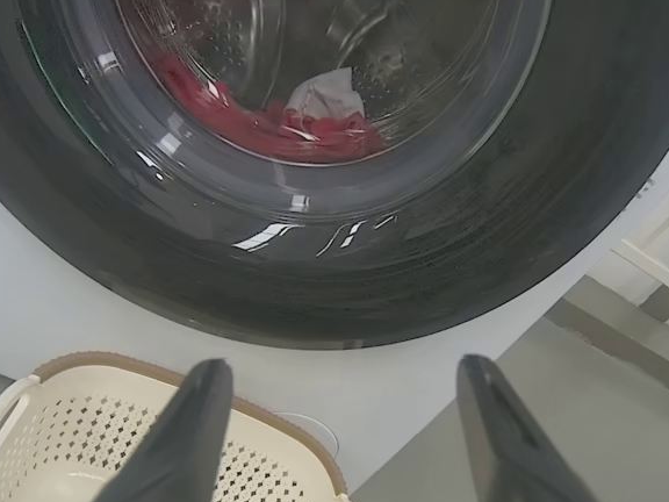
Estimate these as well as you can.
Distance from pixel 602,8 to pixel 497,244 (centimetres)?
Answer:
15.2 cm
Which is the more faraway one, pixel 83,318 or pixel 654,258?
Answer:
pixel 654,258
Find the depth of pixel 601,55. I need it in centimetres.
Answer:
34.3 cm
Am I right that pixel 602,8 is closer to the camera than pixel 139,13, or not?
Answer:
yes
